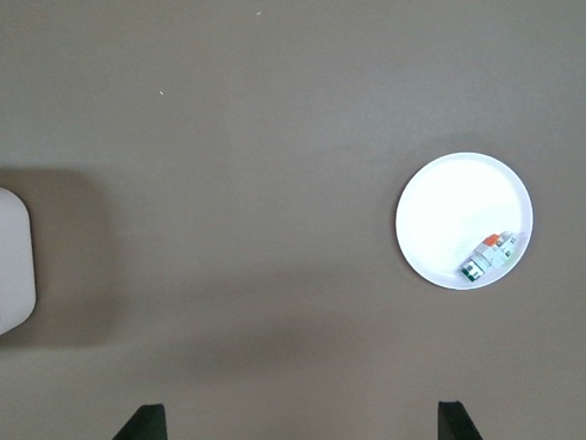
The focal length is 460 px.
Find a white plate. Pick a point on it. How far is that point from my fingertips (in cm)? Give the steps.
Where the fingertips would meet: pixel (302, 411), depth: about 16.4 cm
White plate: pixel (466, 197), depth: about 62.6 cm
Forward = object depth - fingertip depth = 62.6 - 16.4 = 46.2 cm
Right of the fingertips: about 19.2 cm
Down from the fingertips: about -12.3 cm
Straight-line distance = sqrt(forward^2 + right^2 + down^2) = sqrt(46.2^2 + 19.2^2 + (-12.3)^2) = 51.5 cm
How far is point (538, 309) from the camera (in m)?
0.65
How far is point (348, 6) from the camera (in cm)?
60.3
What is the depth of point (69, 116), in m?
0.62
